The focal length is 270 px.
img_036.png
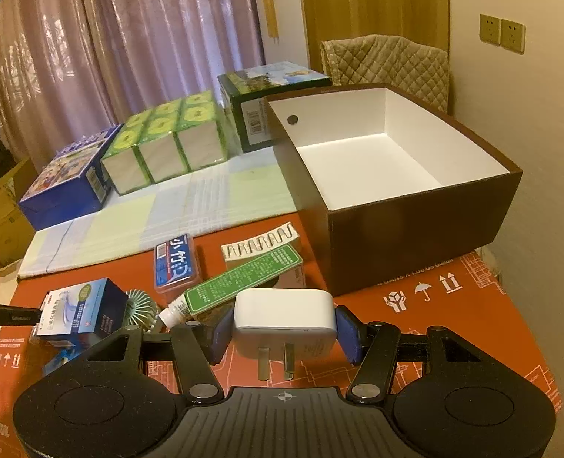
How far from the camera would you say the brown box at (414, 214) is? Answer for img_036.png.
around 0.222 m
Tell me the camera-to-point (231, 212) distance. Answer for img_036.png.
around 0.406 m
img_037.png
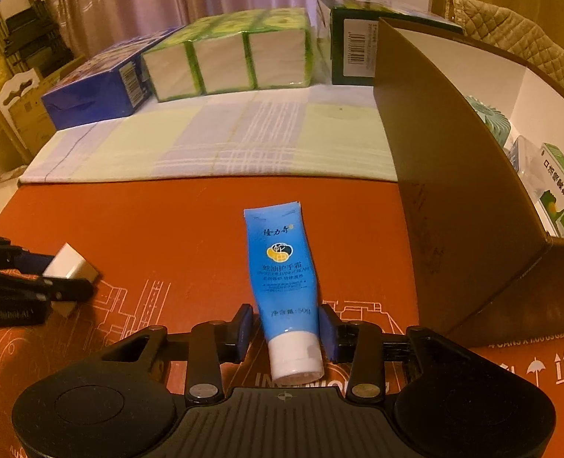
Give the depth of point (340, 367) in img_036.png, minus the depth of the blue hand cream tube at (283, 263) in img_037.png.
0.064 m
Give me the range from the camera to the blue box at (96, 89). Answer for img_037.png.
around 0.336 m
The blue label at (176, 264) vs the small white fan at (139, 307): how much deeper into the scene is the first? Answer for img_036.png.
around 0.044 m
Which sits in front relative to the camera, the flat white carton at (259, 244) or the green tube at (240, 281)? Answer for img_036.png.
the green tube
